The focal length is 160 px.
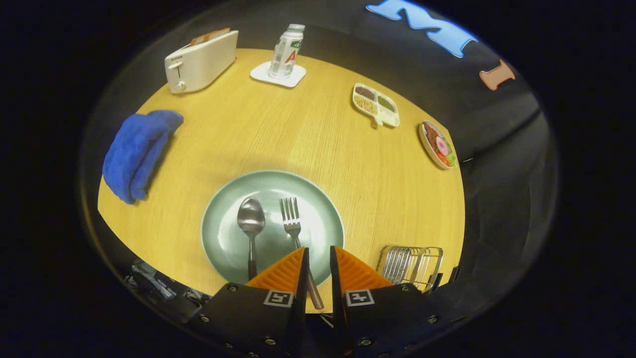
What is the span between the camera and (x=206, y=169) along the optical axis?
210 mm

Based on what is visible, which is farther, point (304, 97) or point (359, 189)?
point (304, 97)

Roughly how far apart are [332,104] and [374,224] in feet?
1.109

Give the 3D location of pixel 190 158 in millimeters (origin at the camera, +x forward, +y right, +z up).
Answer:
(203, -230, 46)

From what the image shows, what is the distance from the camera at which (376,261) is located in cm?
26.0

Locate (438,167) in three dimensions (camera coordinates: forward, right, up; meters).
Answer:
(0.454, 0.411, 0.055)

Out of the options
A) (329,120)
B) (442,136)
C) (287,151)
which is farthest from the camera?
(442,136)

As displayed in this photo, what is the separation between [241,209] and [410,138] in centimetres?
50.4

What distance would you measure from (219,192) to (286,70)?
0.354m

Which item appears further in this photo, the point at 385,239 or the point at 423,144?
the point at 423,144

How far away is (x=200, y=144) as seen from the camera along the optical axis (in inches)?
8.54

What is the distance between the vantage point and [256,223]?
0.643 feet

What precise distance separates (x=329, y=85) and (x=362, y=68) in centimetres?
23.7

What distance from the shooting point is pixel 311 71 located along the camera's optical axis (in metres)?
0.398

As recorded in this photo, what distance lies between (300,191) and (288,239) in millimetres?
84

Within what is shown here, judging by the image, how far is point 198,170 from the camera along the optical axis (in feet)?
0.669

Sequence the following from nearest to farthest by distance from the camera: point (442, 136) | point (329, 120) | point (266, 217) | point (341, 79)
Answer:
point (266, 217)
point (329, 120)
point (341, 79)
point (442, 136)

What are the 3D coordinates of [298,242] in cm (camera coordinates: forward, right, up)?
(22.0, -3.6, -10.4)

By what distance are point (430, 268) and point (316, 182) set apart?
0.419 meters

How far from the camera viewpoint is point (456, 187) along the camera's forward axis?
18.50 inches

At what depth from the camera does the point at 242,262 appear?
177 millimetres

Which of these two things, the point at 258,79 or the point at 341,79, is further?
the point at 341,79

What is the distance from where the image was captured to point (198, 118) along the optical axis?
0.746 feet
